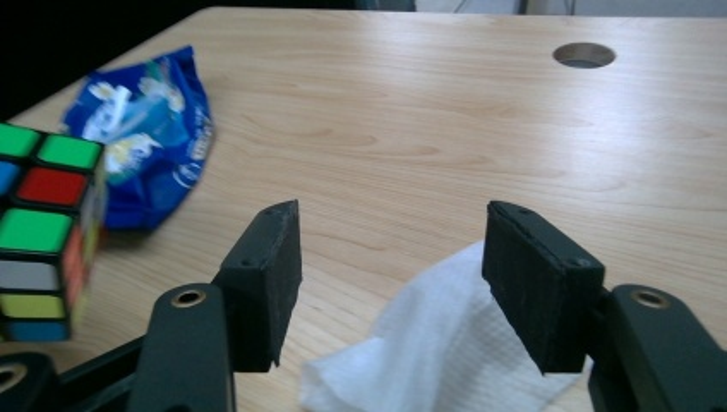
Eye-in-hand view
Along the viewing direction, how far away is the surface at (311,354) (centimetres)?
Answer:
18.4
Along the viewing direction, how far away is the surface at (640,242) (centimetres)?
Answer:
19.8
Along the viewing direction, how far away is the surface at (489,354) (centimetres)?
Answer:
17.0
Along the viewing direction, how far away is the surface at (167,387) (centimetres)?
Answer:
4.4
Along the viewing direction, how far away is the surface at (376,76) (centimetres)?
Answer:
36.3
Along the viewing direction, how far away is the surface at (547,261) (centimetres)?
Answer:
7.6
